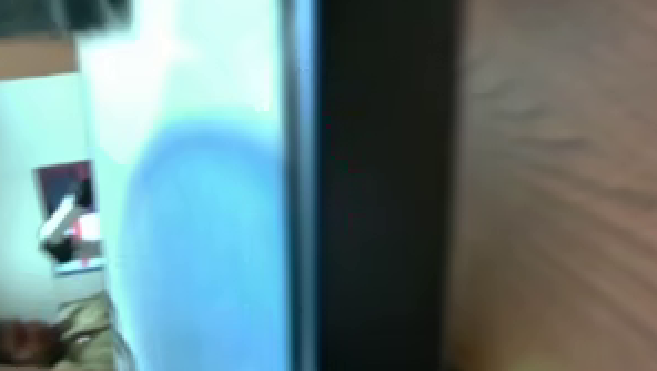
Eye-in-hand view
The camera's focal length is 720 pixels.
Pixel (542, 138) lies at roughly 36.4 centimeters from the camera.
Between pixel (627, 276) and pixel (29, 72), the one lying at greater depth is pixel (29, 72).
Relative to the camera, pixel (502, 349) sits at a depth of 42.7 centimeters.
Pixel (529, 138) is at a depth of 37.4 centimeters.
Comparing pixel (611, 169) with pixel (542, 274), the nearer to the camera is pixel (611, 169).
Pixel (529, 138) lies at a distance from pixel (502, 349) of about 12.8 centimeters.
